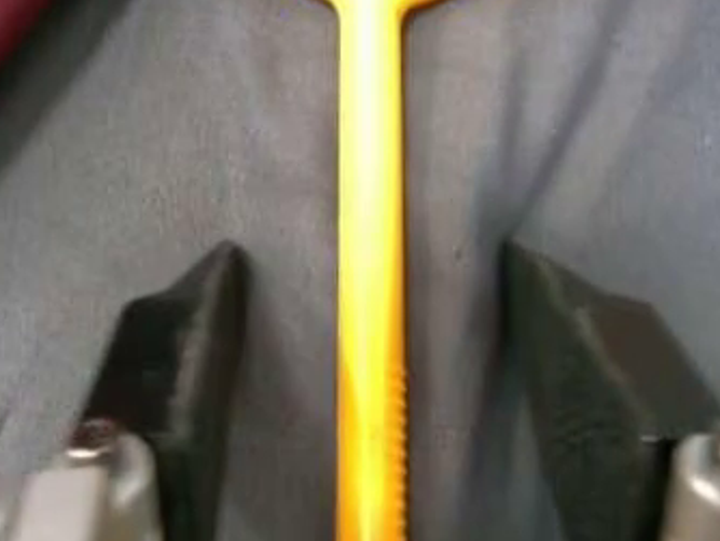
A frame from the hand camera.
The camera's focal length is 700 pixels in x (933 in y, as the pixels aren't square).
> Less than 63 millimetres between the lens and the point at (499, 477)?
no
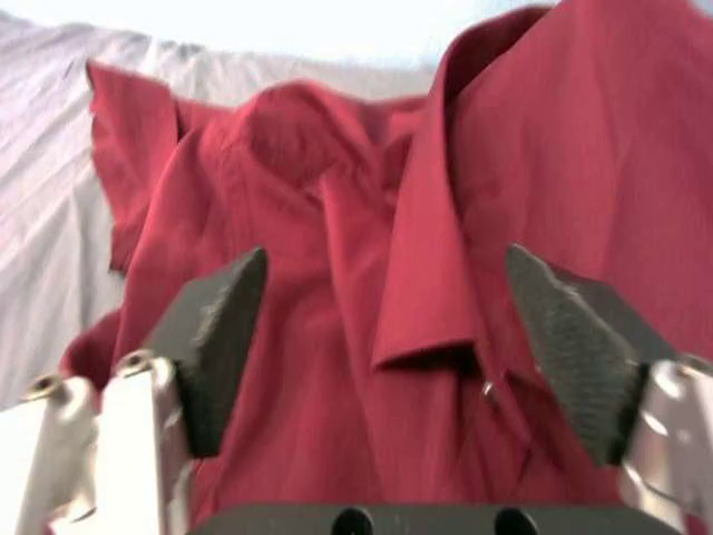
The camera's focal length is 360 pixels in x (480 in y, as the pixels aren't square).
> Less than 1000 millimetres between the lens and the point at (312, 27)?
yes
